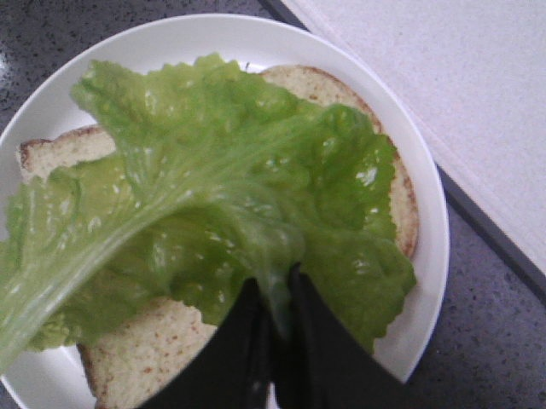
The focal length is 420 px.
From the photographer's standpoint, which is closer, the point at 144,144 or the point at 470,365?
the point at 144,144

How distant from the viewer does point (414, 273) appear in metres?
0.15

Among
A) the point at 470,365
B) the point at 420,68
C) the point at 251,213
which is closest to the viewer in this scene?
the point at 251,213

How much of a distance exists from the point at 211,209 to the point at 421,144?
9.8cm

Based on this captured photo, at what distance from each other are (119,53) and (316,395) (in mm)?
169

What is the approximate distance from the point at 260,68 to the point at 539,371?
176 millimetres

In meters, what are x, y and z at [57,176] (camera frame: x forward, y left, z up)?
(0.130, 0.065, 0.005)

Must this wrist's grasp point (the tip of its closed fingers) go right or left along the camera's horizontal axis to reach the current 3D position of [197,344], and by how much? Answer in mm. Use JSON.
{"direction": "left", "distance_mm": 29}

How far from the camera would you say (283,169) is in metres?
0.13

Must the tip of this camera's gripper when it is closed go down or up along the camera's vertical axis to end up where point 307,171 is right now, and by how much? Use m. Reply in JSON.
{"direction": "up", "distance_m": 0.040}

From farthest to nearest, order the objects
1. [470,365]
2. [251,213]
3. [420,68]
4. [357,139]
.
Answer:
1. [420,68]
2. [470,365]
3. [357,139]
4. [251,213]

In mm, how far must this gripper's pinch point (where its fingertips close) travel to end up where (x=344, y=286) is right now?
27

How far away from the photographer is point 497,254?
18.5 centimetres

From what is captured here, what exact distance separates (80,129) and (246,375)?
0.14m

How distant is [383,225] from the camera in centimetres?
15.2

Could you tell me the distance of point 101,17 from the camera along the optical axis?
21.2cm

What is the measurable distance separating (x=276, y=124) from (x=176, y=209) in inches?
1.78

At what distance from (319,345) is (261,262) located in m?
0.05

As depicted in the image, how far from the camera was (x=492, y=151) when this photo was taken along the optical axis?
19.2 centimetres

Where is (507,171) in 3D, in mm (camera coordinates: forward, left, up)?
(189, -106, 10)

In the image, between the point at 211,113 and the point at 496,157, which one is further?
the point at 496,157

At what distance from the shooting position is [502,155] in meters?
0.19

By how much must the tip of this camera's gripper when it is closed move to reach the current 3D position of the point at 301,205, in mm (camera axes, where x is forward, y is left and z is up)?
(16, -7, 28)

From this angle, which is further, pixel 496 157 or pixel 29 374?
pixel 496 157

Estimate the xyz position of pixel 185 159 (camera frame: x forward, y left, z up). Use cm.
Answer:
(13.1, 2.6, 1.1)

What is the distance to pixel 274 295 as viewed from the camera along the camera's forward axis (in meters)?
0.11

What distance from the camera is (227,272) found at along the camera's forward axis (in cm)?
13.5
